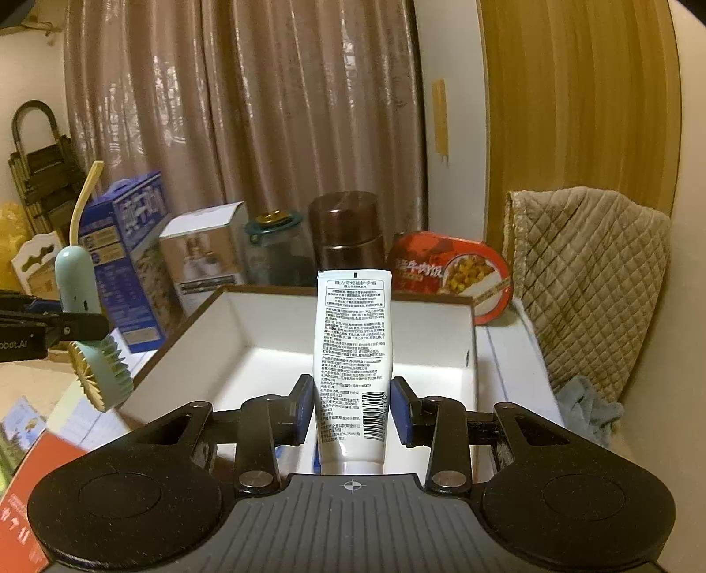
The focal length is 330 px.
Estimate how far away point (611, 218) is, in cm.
45.9
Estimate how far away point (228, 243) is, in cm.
49.9
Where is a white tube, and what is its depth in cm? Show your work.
Position in the image: (354, 335)
Opposite edges: (313, 372), (391, 372)
Apparent span = 391 - 313 = 78 px
Physical span ≈ 3.4 cm
Distance from the camera = focal length · physical span / apparent span = 330 · 3.4 / 78 = 14.4 cm
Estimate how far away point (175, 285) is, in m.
0.531
